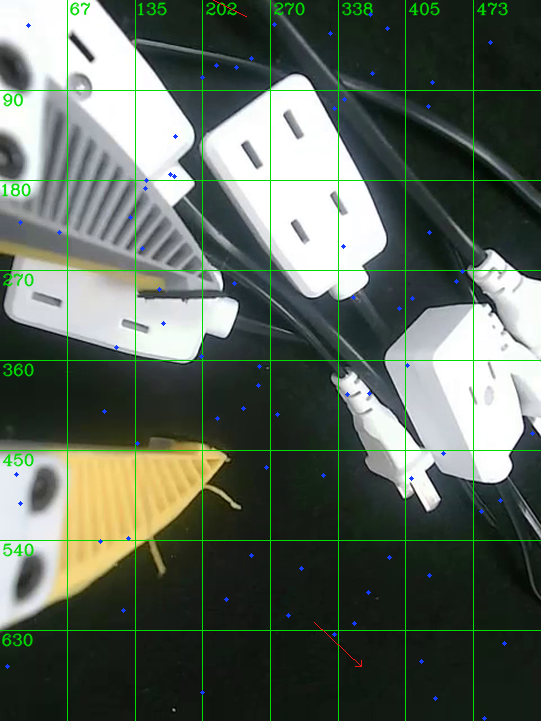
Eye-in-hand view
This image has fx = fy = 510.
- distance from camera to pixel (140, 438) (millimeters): 162
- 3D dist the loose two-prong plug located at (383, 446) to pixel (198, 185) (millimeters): 93
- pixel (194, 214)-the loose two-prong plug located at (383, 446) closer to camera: pixel (194, 214)
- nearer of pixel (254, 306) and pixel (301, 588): pixel (254, 306)
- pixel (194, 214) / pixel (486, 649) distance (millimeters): 219
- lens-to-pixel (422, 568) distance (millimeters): 201
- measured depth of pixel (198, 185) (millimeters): 140
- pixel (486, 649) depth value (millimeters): 223
